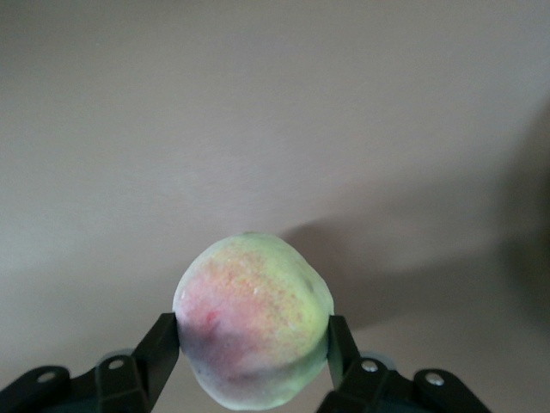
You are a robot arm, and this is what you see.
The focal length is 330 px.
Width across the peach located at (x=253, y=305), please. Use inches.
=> about 2.7 inches
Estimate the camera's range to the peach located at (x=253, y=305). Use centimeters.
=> about 13.1 centimeters
